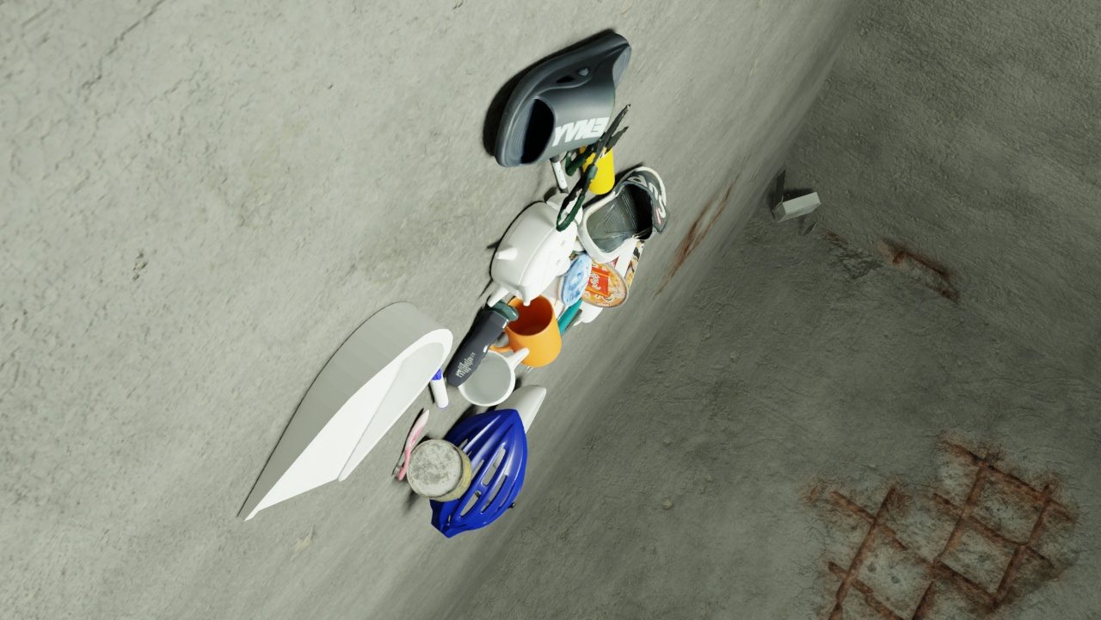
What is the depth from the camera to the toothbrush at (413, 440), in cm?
114.8
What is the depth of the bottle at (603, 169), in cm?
107.4
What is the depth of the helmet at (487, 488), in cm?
136.4
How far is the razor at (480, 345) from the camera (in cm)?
110.5
